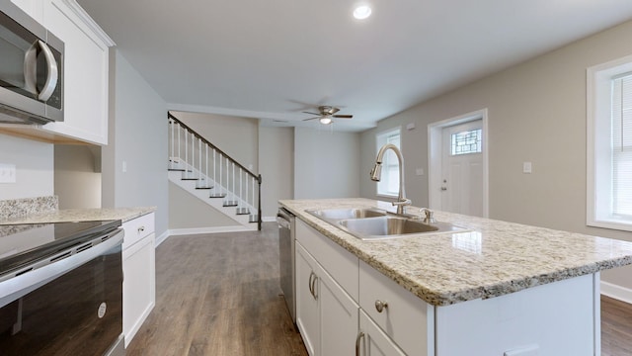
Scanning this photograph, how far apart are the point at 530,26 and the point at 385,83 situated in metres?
1.62

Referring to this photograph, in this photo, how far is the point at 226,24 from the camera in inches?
87.0

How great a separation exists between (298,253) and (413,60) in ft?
8.18

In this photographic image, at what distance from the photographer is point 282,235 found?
2.17m

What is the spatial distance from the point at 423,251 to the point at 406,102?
4.19 metres

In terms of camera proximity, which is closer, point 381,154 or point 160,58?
point 381,154

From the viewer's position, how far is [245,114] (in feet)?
16.1

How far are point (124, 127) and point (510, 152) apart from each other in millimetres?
4489

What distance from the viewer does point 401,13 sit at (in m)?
2.07

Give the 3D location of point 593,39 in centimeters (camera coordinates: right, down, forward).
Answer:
(260, -130, 240)

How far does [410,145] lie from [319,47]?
9.57 ft

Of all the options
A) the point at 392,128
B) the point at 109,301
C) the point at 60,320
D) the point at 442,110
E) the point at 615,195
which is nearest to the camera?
the point at 60,320

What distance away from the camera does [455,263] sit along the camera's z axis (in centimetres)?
69

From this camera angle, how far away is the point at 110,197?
259cm

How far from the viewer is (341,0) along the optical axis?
1.92 metres

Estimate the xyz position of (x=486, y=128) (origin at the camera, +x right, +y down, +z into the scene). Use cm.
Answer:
(225, -66, 338)

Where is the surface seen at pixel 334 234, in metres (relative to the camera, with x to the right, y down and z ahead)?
(0.07, 0.23, 1.05)

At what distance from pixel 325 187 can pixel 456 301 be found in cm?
597

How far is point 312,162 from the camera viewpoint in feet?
20.8

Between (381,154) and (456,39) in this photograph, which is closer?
(381,154)

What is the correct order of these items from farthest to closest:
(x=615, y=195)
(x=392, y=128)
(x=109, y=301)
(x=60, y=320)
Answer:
1. (x=392, y=128)
2. (x=615, y=195)
3. (x=109, y=301)
4. (x=60, y=320)

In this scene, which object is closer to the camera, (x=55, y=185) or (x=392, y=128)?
(x=55, y=185)

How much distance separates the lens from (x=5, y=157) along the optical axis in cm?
149
